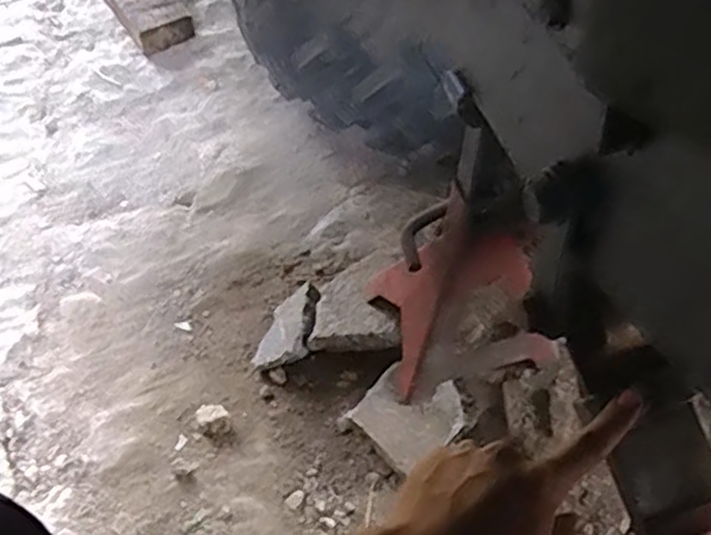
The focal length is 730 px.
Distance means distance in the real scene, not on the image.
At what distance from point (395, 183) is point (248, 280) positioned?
0.24m

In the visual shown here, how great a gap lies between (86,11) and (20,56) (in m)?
0.14

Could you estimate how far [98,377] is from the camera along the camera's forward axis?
0.87m

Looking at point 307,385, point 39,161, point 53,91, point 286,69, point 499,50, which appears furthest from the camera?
point 53,91

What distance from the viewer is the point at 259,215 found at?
1008 millimetres

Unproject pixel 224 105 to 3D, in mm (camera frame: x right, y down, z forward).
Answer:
(-205, -253, 1146)

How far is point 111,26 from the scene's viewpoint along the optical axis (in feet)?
4.14

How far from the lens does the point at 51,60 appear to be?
123.7 cm

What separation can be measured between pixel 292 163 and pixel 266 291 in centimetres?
22.5

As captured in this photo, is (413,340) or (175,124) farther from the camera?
(175,124)

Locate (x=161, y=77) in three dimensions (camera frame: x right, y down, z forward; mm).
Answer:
(-316, -311, 1195)

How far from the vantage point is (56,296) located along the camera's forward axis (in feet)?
3.07

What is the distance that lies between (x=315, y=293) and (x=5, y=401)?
1.246ft

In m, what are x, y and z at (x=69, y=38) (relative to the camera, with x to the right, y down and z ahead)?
(-0.496, -0.396, 1.270)

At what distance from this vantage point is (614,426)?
1.425 feet

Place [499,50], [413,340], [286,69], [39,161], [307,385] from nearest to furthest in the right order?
1. [499,50]
2. [413,340]
3. [307,385]
4. [286,69]
5. [39,161]

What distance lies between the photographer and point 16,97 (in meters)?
1.18

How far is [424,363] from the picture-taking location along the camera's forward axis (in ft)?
2.46

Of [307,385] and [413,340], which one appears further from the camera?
[307,385]

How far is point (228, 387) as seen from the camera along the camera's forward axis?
33.48 inches

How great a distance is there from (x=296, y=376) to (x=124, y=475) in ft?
0.70

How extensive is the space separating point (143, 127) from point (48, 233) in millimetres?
228

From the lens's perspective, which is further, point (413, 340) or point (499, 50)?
point (413, 340)
